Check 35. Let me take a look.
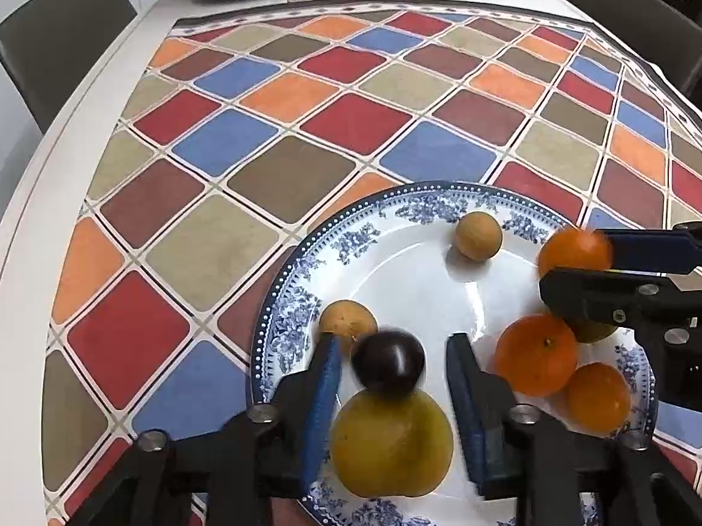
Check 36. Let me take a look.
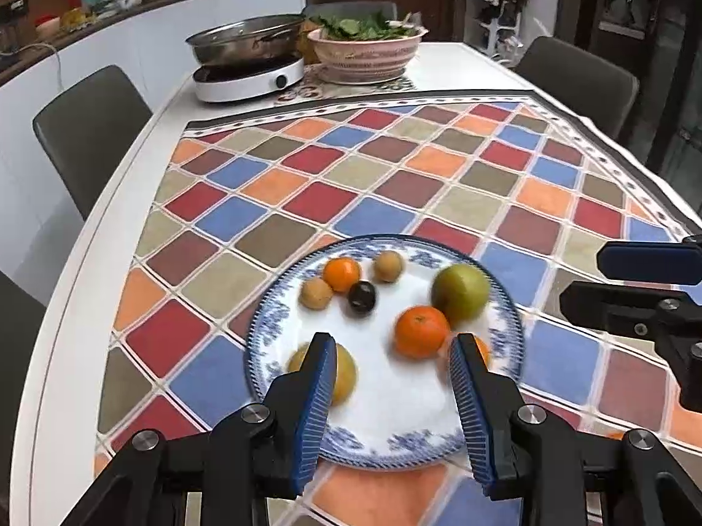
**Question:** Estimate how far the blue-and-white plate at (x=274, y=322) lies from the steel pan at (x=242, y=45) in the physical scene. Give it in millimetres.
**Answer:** 583 mm

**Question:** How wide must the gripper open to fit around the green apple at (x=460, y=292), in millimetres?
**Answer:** 47 mm

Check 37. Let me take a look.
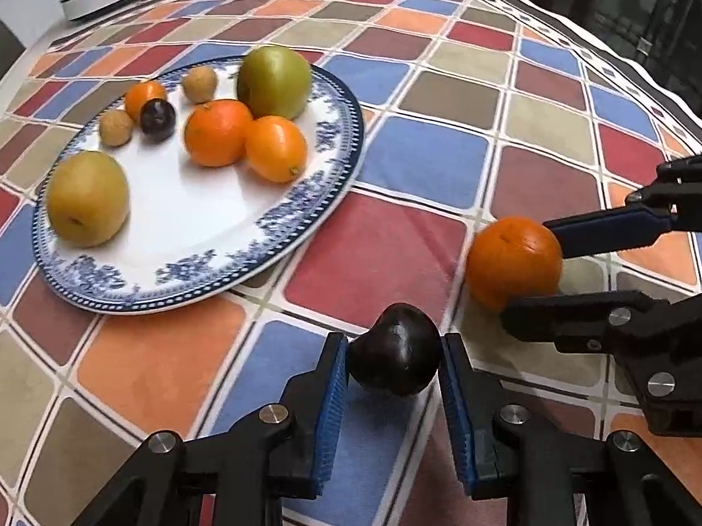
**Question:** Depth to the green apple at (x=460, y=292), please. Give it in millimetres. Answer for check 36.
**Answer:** 281 mm

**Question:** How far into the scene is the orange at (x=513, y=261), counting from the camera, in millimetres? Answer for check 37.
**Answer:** 138 mm

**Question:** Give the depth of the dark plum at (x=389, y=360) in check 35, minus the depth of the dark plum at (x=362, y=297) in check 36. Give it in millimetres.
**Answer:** -197 mm

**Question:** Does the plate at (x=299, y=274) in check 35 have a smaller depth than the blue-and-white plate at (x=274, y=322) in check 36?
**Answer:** yes

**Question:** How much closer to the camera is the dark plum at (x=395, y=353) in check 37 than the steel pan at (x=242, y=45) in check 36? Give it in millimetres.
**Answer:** 502 mm

